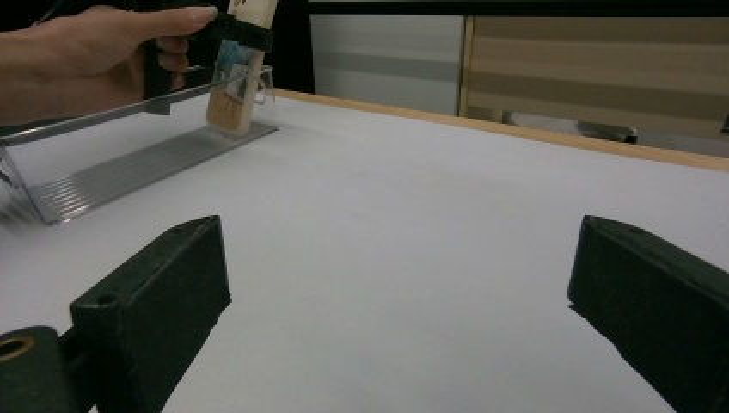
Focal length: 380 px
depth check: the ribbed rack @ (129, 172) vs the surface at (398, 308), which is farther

The ribbed rack @ (129, 172) is farther.

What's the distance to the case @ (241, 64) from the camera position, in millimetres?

Somewhere near 402 millimetres.

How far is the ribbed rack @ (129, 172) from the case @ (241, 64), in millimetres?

Best guess: 159 millimetres.

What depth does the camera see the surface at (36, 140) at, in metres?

Around 0.277 metres.

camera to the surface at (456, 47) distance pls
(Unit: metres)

I'd estimate 1.409 metres.

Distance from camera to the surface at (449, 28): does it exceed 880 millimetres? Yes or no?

Yes.

